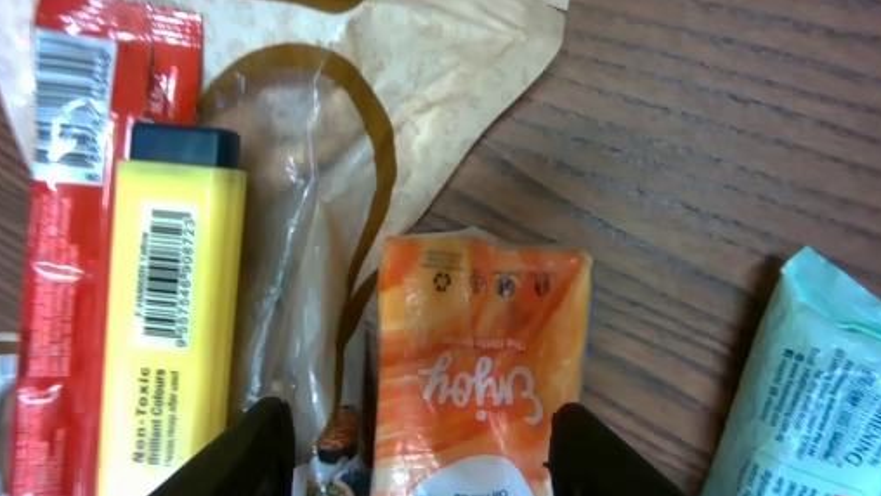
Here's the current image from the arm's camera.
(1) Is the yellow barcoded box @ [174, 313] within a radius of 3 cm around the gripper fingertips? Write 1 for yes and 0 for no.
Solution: 0
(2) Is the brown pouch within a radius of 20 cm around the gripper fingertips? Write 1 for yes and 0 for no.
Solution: 1
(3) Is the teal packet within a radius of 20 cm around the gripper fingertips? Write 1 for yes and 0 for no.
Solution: 1
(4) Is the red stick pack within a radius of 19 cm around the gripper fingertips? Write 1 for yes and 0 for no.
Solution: 1
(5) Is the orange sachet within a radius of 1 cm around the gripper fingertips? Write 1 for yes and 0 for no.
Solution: 0
